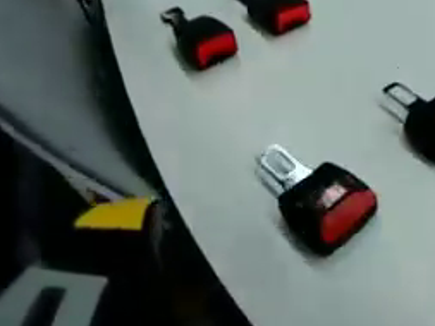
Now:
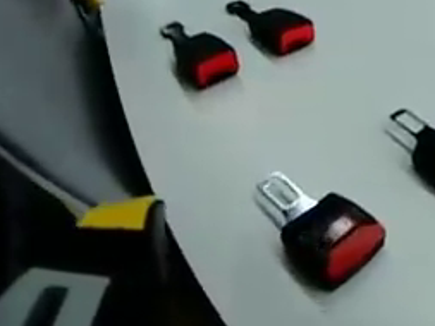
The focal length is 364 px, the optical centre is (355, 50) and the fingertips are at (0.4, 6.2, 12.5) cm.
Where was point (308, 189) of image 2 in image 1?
[304, 160]
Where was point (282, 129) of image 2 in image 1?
[280, 104]
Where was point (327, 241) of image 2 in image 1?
[320, 207]
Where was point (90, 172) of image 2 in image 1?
[97, 150]
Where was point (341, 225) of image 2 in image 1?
[334, 192]
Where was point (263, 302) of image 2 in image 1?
[265, 269]
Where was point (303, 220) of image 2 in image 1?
[299, 188]
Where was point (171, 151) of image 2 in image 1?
[174, 128]
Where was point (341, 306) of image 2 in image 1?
[336, 269]
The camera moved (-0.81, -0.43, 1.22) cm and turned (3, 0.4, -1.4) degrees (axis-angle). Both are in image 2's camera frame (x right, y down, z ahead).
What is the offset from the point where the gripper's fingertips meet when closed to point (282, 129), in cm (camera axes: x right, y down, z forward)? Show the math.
In image 1: (280, 104)
Lens distortion: small
With the camera's turn undone = (280, 104) rotated by (-3, -0.4, 1.4) degrees = (275, 122)
Disparity in x = 275 − 282 = -7 px, too small to triangulate
Depth by eye ≈ 29.6 cm
Right of the camera ≈ -6.1 cm
Down from the camera ≈ 6.7 cm
Offset = (right, down, depth) − fingertips = (-6.1, 6.7, 29.6) − (0.4, 6.2, 12.5) = (-6.5, 0.5, 17.1) cm
Between the fingers? no
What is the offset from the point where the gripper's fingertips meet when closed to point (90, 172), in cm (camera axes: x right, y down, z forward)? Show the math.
In image 1: (97, 150)
Lens distortion: too large to triangulate
Depth by eye ≈ 18.1 cm
Right of the camera ≈ -17.3 cm
Down from the camera ≈ 8.0 cm
Offset = (right, down, depth) − fingertips = (-17.3, 8.0, 18.1) − (0.4, 6.2, 12.5) = (-17.7, 1.8, 5.6) cm
Between the fingers? no
